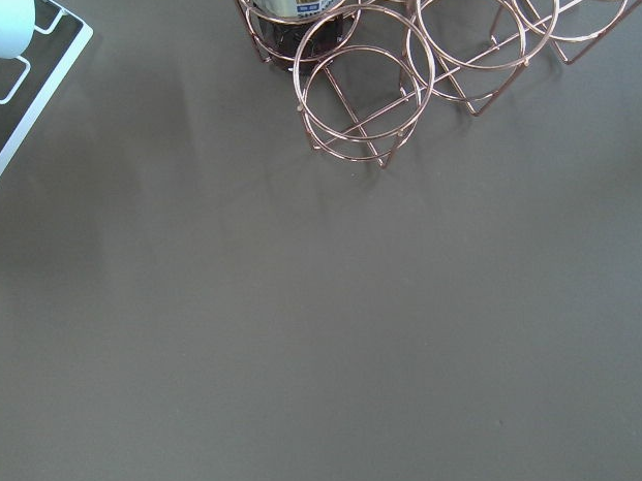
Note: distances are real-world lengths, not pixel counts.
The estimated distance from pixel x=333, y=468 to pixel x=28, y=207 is 35.4 centimeters.
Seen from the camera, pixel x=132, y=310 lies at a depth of 42.1 centimeters.
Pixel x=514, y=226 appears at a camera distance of 40.8 centimeters.
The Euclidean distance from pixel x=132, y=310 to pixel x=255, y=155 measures 17.4 centimeters.
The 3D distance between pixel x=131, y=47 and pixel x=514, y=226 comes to 37.2 centimeters.
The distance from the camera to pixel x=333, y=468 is 40.6 centimeters.
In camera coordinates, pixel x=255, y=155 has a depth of 42.2 centimeters.
